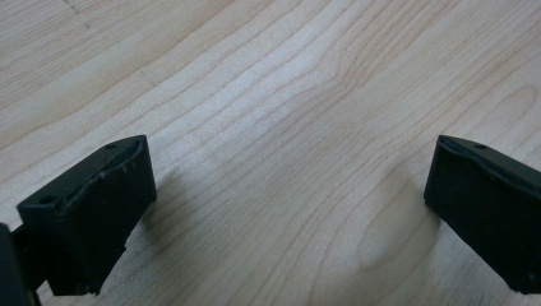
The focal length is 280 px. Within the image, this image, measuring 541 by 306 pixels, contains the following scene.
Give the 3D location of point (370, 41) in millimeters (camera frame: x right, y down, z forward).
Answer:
(44, -49, 121)

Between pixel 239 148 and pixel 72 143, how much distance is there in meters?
0.061

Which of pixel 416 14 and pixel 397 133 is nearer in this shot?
pixel 397 133

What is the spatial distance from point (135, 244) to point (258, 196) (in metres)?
0.042

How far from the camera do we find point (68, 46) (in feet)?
0.384

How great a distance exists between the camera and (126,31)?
0.396 ft

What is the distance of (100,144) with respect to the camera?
0.100m

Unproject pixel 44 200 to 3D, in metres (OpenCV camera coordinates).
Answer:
(-0.043, 0.009, 0.052)

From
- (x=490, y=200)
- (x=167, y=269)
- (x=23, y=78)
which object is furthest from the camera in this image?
(x=23, y=78)

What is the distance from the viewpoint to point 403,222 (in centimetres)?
9.2

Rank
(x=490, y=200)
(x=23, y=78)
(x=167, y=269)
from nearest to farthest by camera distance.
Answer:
(x=490, y=200) → (x=167, y=269) → (x=23, y=78)

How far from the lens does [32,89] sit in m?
0.108

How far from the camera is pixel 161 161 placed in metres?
0.098

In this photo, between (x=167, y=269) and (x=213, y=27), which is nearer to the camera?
(x=167, y=269)

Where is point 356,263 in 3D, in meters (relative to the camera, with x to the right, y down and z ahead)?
(0.027, 0.035, 0.087)

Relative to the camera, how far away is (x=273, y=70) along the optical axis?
114 mm

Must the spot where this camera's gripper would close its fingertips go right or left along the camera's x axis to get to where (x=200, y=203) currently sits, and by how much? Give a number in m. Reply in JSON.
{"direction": "left", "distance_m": 0.033}

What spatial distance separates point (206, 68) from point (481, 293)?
0.123 m

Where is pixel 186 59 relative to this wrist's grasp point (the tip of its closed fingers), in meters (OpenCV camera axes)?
(-0.045, -0.041, 0.004)

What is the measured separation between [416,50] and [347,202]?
0.076m

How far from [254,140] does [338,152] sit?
0.031 m

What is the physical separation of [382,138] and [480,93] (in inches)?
1.91

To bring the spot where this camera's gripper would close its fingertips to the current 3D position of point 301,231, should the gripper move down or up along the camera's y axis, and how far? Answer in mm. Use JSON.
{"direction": "down", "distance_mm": 23}

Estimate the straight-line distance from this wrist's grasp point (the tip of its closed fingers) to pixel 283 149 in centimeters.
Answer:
1.2

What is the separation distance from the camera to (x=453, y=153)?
0.073 meters

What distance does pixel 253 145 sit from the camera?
0.101 meters

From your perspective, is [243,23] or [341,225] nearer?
[341,225]
